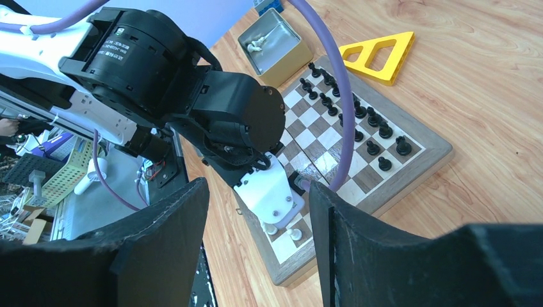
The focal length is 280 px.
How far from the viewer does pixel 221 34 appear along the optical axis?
0.849 meters

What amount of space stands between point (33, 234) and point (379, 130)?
10.609ft

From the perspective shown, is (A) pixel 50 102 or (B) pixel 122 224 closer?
(B) pixel 122 224

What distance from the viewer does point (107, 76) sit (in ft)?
0.644

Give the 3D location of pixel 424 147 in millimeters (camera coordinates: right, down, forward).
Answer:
(193, -6, 338)

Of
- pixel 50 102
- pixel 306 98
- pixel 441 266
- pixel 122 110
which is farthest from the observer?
pixel 306 98

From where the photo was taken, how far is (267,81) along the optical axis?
0.565m

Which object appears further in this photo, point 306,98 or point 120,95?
point 306,98

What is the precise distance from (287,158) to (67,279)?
408 millimetres

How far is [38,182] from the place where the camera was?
0.907 m

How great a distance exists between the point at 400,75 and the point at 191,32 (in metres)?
0.631

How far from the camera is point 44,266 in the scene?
0.148 ft

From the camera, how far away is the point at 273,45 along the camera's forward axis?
662 millimetres

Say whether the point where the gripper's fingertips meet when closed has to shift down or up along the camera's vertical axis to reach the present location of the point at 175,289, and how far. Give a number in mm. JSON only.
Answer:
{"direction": "down", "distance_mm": 31}

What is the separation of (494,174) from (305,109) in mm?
273

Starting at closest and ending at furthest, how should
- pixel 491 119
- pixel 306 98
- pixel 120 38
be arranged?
1. pixel 120 38
2. pixel 491 119
3. pixel 306 98

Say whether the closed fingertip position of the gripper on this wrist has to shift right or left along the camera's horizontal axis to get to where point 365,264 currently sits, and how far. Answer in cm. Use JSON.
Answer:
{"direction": "right", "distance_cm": 2.8}

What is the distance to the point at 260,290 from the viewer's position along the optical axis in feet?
1.330

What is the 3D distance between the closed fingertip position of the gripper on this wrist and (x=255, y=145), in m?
0.077

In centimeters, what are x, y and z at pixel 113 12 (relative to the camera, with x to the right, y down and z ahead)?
(-12.5, -11.3, 22.0)

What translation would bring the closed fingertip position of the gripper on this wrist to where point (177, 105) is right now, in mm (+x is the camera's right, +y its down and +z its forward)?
(-71, -57, 82)

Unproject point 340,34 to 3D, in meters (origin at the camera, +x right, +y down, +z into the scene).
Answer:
(0.145, -0.236, 0.548)

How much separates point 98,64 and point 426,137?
356mm

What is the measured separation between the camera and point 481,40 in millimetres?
382

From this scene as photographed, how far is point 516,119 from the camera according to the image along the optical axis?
318mm

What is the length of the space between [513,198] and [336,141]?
21.3 cm

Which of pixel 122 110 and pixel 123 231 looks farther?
pixel 122 110
